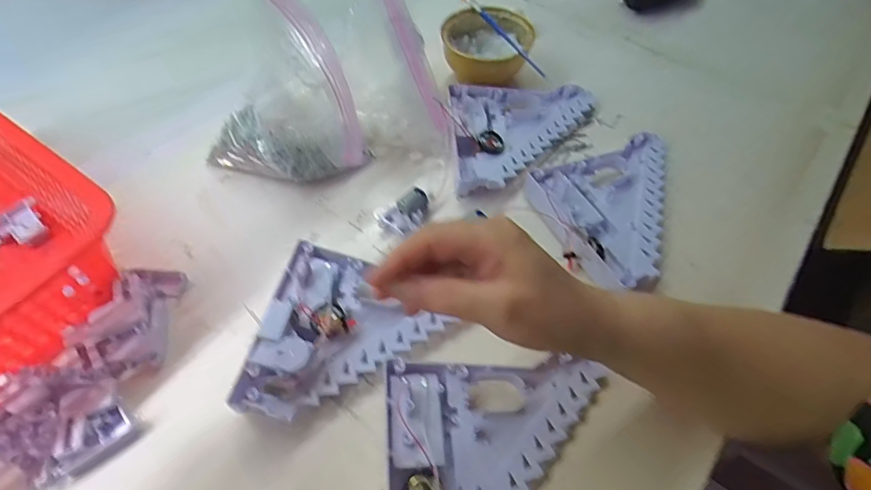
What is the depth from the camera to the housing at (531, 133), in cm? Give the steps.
Opposite edges: (450, 105), (595, 105)
True span parallel to the image plane ≈ 14.5 cm
Span in pixels = 595 - 450 = 145 px
Focal length ≈ 490 px
Depth = focal length × true span / span in pixels = 490 × 14.5 / 145 = 49.0 cm
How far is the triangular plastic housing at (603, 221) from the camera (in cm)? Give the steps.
Opposite edges: (636, 134), (635, 288)
True span parallel to the image plane ≈ 13.6 cm
Span in pixels = √((636 - 635)² + (288 - 134)²) = 154 px
Depth = focal length × true span / span in pixels = 490 × 13.6 / 154 = 43.3 cm
